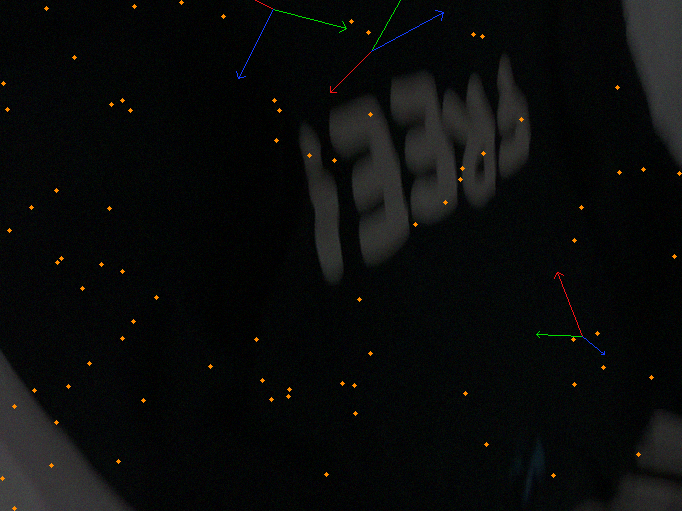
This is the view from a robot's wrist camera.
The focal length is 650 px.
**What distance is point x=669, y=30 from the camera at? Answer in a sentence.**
It's about 19.8 inches away.

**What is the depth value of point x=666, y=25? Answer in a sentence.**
I'd estimate 19.6 inches.

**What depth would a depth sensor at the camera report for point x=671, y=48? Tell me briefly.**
Maybe 19.9 inches.

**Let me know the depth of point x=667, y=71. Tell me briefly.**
19.6 inches.

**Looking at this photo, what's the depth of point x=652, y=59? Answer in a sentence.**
It's about 18.8 inches away.

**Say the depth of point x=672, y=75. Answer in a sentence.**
That's 19.9 inches.

